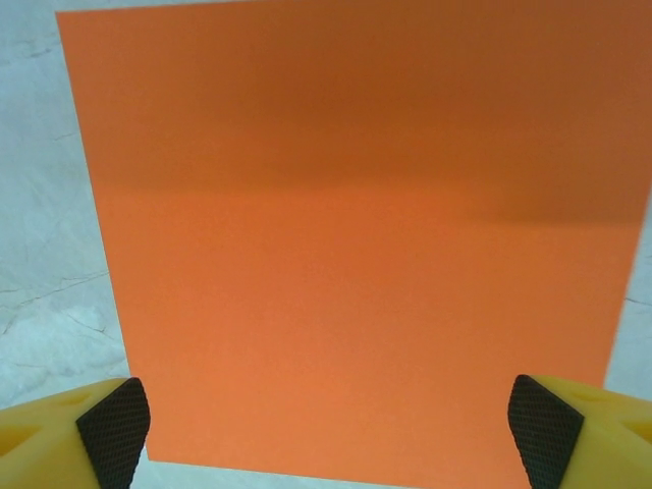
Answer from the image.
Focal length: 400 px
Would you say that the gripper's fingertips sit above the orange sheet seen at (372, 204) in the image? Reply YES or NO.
NO
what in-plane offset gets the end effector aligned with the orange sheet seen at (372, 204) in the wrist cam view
Right by 1.6 cm, up by 2.5 cm
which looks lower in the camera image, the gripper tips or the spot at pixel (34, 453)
The spot at pixel (34, 453)
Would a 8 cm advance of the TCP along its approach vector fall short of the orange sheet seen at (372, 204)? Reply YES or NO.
NO
